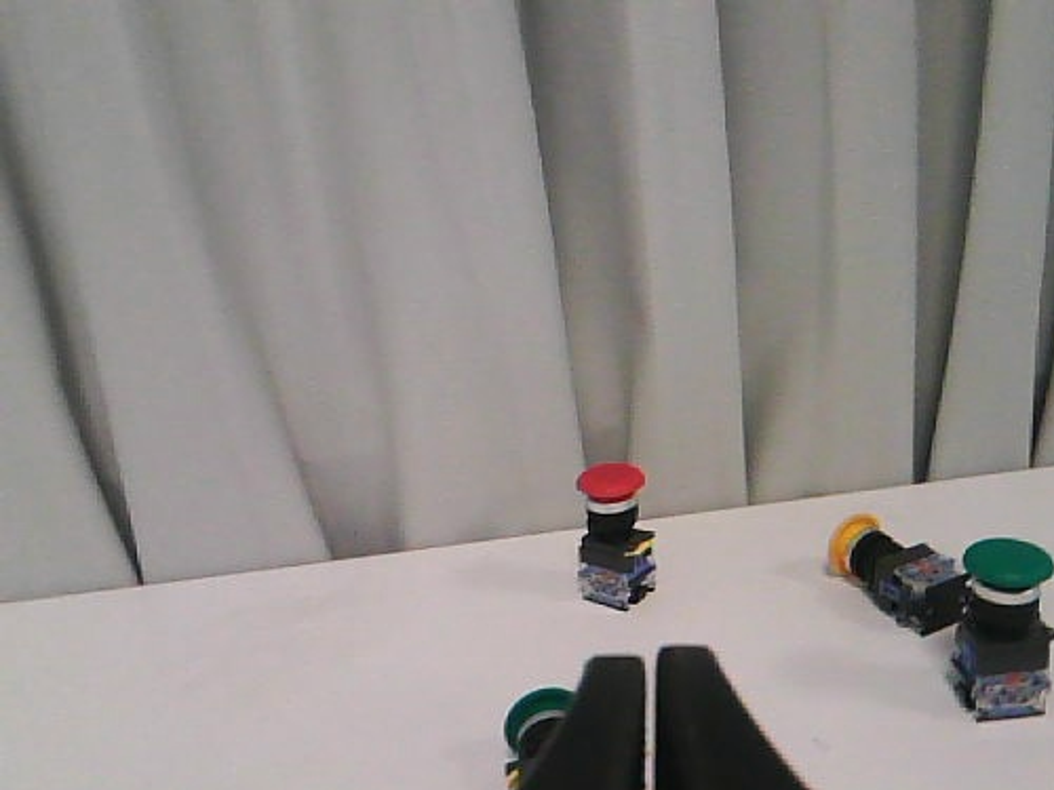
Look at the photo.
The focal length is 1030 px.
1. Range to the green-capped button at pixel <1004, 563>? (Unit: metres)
About 0.45 m
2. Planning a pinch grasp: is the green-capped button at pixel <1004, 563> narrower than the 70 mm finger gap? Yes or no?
Yes
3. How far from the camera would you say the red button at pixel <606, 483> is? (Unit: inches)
About 22 in
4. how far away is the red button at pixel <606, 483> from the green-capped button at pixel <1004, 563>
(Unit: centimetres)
About 21 cm
